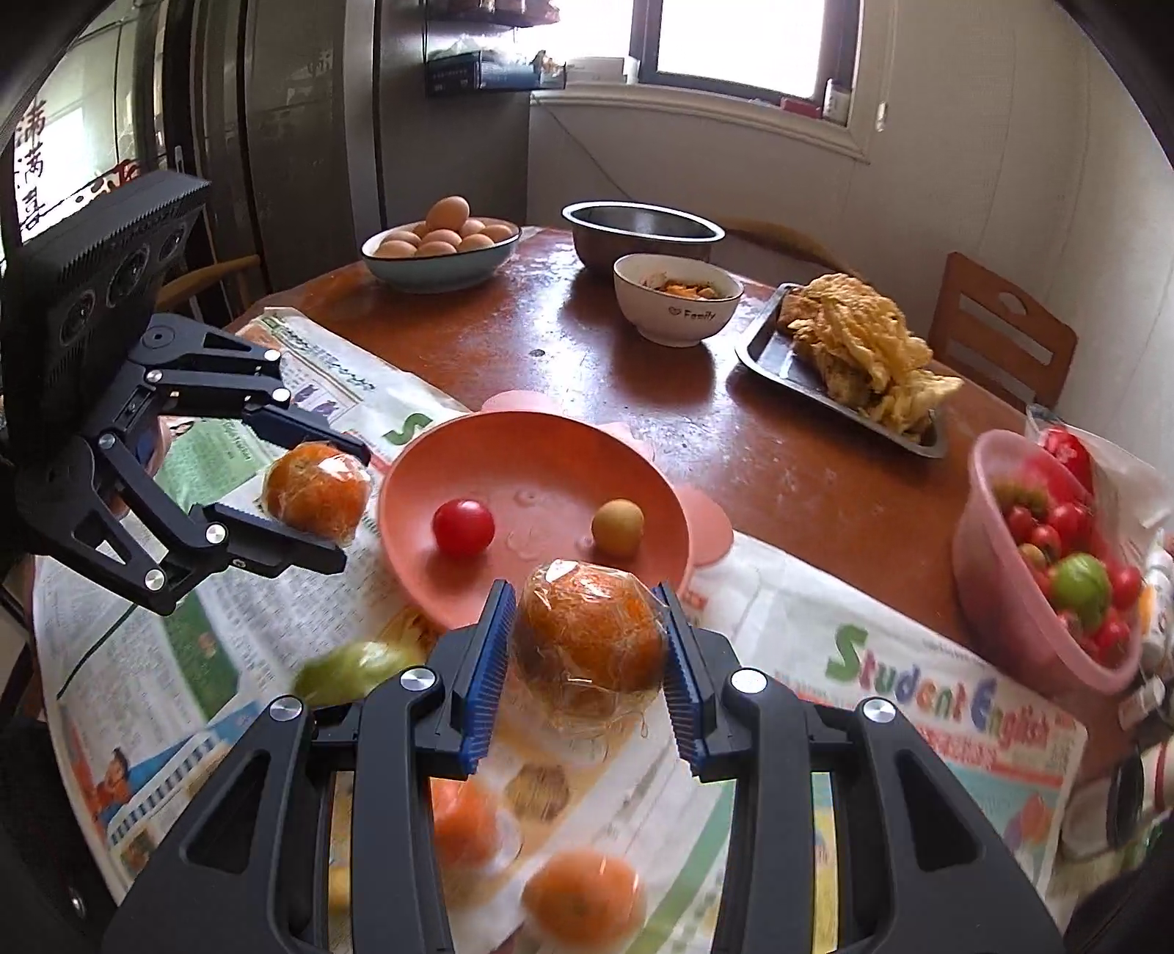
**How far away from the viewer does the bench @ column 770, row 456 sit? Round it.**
29 centimetres

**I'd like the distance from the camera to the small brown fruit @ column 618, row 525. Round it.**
21 centimetres

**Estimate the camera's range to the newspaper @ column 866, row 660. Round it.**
18 centimetres

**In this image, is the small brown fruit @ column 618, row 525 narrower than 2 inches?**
yes

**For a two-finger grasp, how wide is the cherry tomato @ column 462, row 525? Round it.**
3 centimetres

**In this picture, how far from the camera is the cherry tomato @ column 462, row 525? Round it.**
20 centimetres

